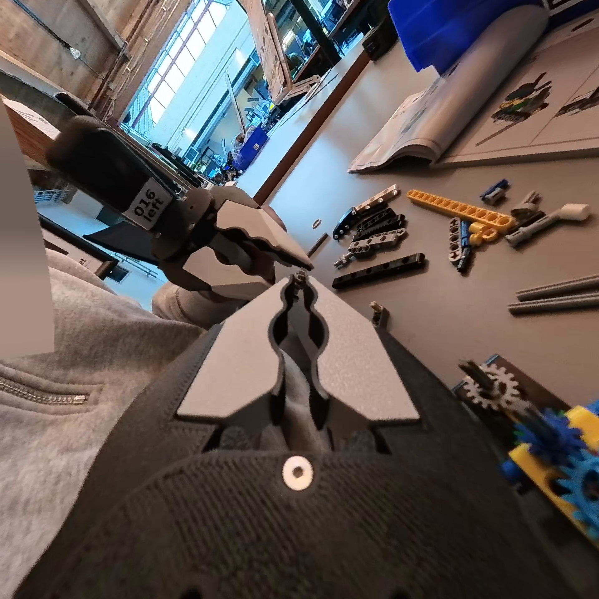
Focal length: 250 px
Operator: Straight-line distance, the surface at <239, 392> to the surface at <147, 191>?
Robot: Around 8.2 in.
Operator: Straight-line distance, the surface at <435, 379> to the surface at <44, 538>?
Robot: Around 6.7 in.
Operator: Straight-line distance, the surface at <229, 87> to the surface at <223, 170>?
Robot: Around 26.6 in.
